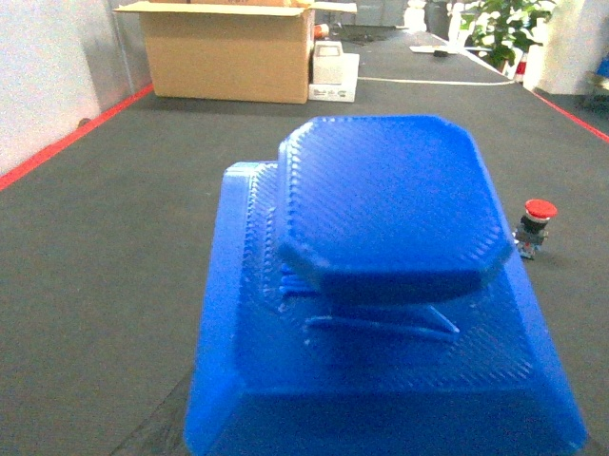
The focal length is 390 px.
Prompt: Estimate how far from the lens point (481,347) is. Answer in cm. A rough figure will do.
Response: It's roughly 7 cm from the lens.

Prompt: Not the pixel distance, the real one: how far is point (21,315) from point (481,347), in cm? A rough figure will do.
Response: About 53 cm apart.

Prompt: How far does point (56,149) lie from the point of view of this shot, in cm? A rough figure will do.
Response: Its depth is about 86 cm.

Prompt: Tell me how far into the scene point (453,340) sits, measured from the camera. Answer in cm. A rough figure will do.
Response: About 7 cm from the camera.

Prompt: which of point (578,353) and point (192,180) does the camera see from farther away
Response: It would be point (192,180).

